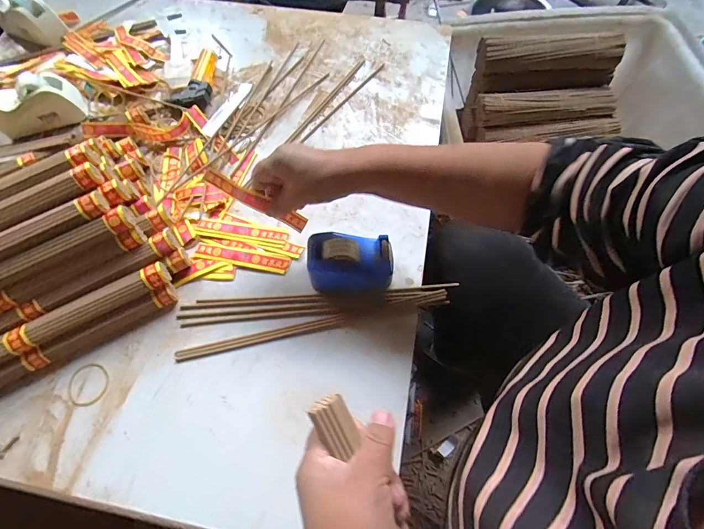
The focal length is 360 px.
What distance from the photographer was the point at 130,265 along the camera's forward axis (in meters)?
0.420

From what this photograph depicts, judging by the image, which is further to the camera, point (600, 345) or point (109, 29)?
point (109, 29)

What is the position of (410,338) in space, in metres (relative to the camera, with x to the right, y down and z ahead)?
(0.068, 0.086, 0.418)

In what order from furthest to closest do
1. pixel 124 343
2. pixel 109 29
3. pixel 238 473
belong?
pixel 109 29 → pixel 124 343 → pixel 238 473

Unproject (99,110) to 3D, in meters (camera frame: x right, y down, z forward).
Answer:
(-0.396, -0.241, 0.565)

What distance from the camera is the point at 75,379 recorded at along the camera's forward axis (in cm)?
40.1

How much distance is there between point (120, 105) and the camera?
0.570 meters

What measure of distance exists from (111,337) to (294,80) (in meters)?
0.459

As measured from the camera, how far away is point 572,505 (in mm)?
189

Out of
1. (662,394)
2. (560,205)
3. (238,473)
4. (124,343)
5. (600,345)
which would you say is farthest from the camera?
(124,343)

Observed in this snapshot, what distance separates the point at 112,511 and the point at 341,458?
0.922 feet

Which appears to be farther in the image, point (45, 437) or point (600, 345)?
point (45, 437)

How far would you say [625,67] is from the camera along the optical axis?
81.0 cm

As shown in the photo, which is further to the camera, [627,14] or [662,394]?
[627,14]

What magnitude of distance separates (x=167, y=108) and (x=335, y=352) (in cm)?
45.9

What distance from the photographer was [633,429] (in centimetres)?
18.0

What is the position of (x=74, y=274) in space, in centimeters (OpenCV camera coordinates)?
(-31.2, 1.1, 40.4)

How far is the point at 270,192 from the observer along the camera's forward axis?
401 millimetres

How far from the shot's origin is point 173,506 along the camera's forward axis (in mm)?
351

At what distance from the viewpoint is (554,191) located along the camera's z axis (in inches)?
11.58

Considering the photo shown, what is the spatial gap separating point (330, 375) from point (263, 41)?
0.578 metres

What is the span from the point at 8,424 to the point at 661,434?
22.18 inches

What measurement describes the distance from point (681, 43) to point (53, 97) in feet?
3.907
